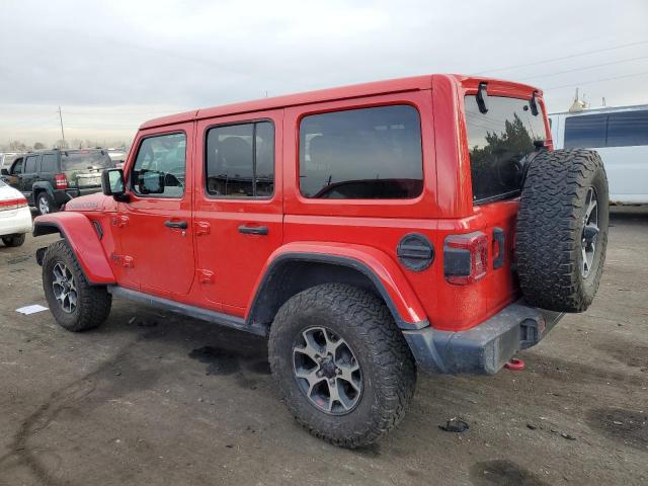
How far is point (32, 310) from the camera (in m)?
5.50
